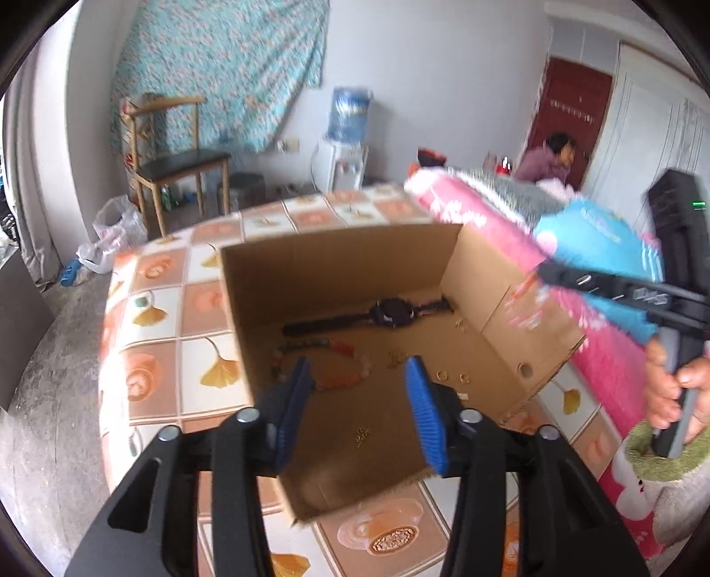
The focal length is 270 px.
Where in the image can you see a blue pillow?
(595,240)

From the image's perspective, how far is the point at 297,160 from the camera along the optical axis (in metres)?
1.655

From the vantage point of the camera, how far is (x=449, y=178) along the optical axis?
693 millimetres

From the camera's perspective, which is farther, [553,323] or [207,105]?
[207,105]

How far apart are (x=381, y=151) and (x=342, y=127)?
0.496 meters

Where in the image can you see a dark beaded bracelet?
[311,343]

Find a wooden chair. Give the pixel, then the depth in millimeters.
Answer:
(173,160), 907 millimeters

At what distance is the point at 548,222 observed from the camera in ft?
1.520

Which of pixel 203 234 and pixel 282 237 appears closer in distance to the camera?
pixel 282 237

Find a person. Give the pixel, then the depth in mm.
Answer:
(550,160), 1249 mm

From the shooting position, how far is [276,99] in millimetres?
1292

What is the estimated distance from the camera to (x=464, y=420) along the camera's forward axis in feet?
0.243

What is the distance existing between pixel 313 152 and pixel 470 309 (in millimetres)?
1716

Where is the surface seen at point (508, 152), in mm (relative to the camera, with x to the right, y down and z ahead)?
(1607, -1539, 2232)

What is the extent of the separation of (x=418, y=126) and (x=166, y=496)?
90.09 inches

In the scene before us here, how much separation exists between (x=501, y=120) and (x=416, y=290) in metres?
2.653

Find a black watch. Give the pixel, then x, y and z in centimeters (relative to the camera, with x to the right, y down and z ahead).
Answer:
(393, 313), at (4.6, 1.7, 32.6)

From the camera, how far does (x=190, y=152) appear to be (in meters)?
0.994

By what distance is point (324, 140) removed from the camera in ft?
5.091

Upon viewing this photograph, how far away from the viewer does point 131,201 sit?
1.113 m

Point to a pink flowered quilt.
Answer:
(590, 337)

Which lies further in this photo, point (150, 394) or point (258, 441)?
point (150, 394)

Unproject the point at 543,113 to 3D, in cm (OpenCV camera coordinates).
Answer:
(194.9, -191.9, 180.8)
